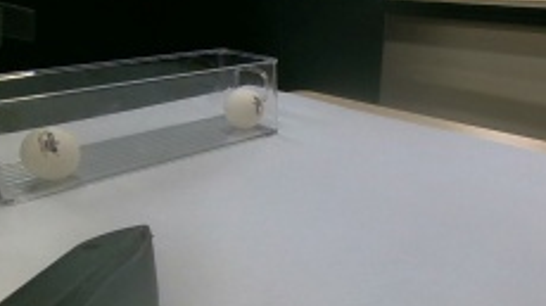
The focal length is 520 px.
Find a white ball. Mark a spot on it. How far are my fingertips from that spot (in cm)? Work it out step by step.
Where the fingertips would meet: at (391, 250), depth ≈ 11.2 cm
White ball: at (48, 150), depth ≈ 36.1 cm
Forward = object depth - fingertip depth = 36.1 - 11.2 = 24.9 cm
Right of the fingertips ≈ -22.1 cm
Down from the fingertips ≈ -5.2 cm
Distance = √(forward² + right² + down²) = √(24.9² + (-22.1)² + (-5.2)²) = 33.7 cm
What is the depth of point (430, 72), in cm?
177.8
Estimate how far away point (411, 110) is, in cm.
188.5
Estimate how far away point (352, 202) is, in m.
0.367
